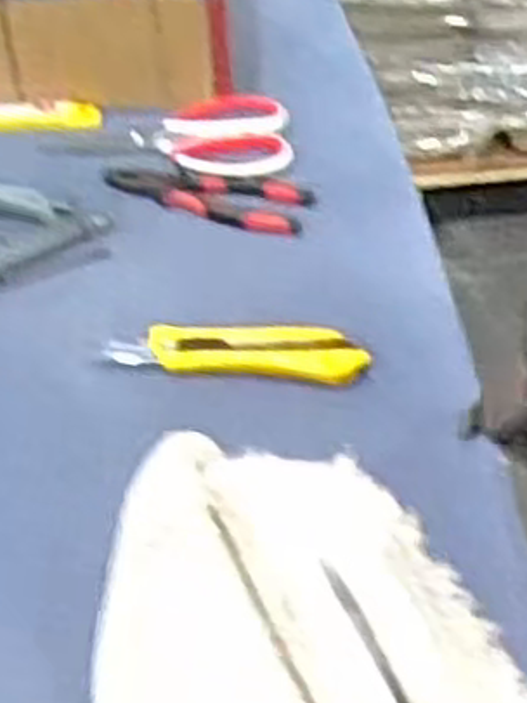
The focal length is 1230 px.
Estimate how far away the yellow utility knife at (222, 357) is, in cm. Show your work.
Edge pixels: (110, 342), (373, 362)
Actual size across the view ≈ 17.3 cm
Size in the image = √((373 − 110)² + (362 − 342)²) = 264 px
Depth = focal length × actual size / size in the image = 1230 × 17.3 / 264 = 80.6 cm
